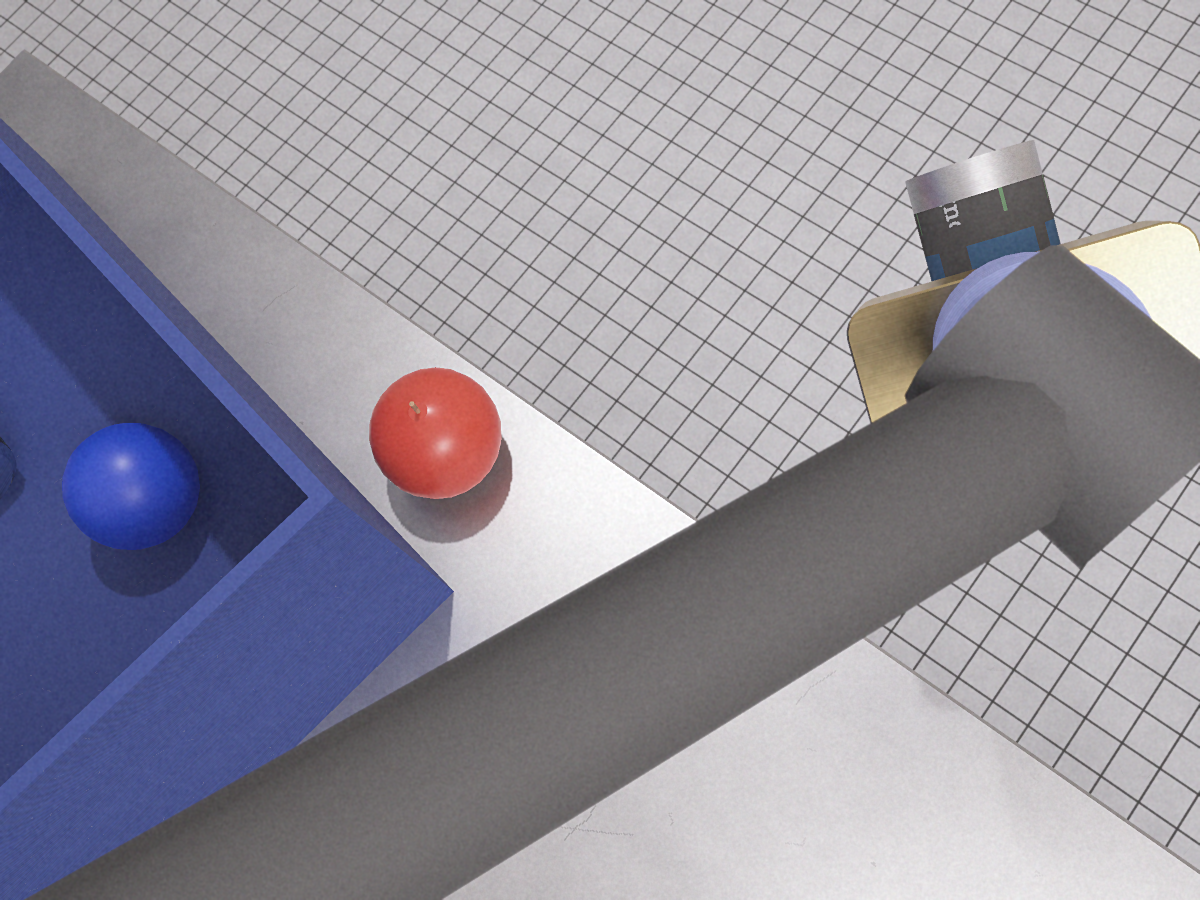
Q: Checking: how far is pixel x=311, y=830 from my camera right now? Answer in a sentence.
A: The depth is 20.0 cm.
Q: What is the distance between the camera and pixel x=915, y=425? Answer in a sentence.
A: The camera is 24.2 cm from pixel x=915, y=425.
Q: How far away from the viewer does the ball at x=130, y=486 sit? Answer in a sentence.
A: It's 55.2 cm away.
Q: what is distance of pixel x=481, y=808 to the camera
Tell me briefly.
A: Close to 20.6 cm.
